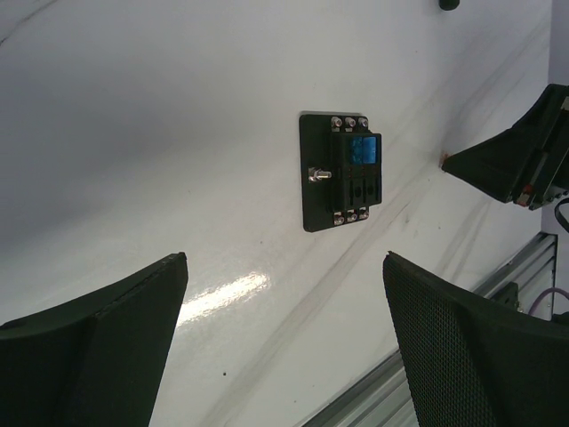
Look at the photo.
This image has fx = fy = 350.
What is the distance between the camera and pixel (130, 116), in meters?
0.178m

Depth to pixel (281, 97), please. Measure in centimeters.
23.5cm

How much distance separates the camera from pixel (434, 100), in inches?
13.9in

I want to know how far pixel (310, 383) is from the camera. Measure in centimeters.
28.5cm

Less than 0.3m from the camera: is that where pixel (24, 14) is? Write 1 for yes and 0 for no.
1

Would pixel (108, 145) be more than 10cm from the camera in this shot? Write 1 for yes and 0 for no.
1

